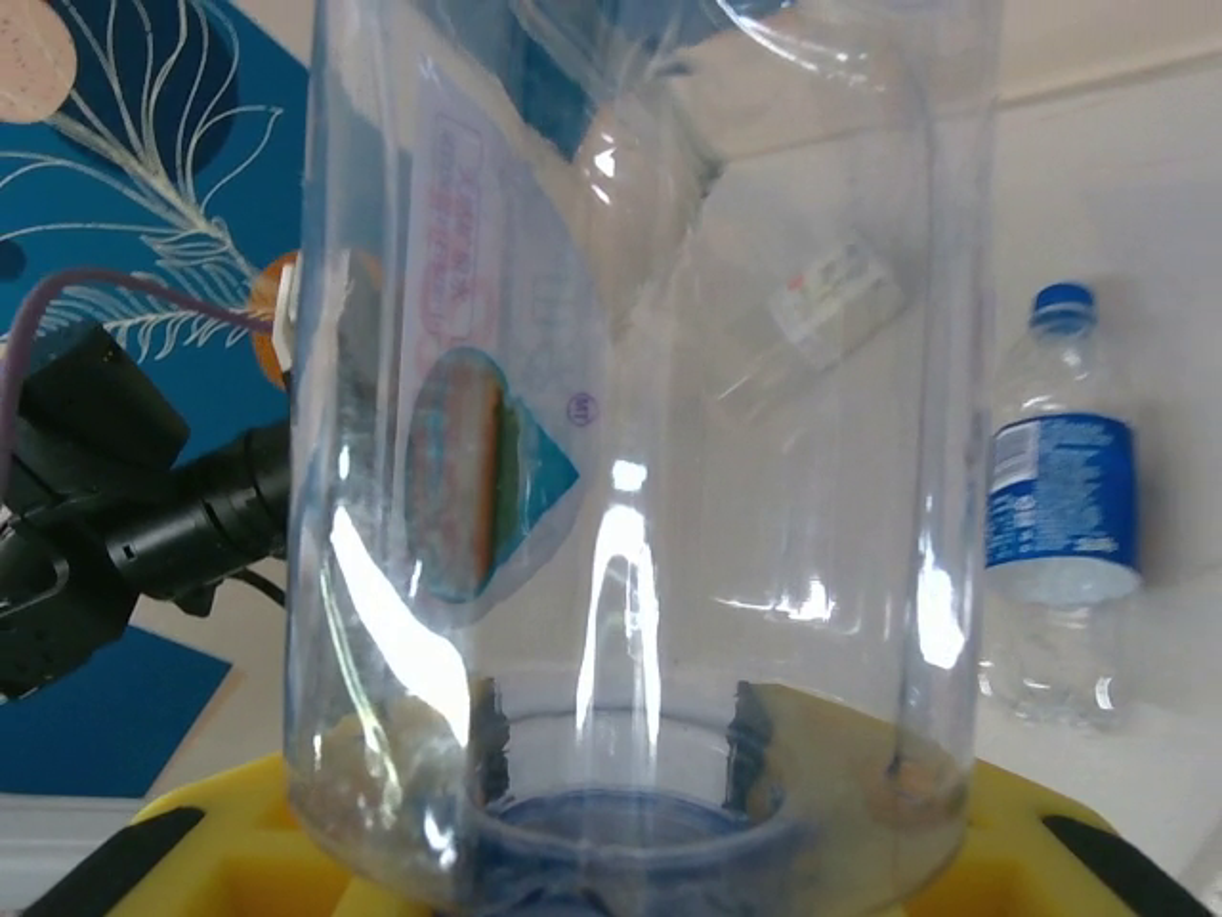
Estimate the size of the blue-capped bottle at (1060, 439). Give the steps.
True span ≈ 22.3 cm
Edge pixels: (1058, 283), (1065, 719)
Span in the image = √((1065 − 1058)² + (719 − 283)²) = 436 px
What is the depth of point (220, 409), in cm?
70.7
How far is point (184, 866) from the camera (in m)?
0.055
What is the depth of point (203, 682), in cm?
76.0
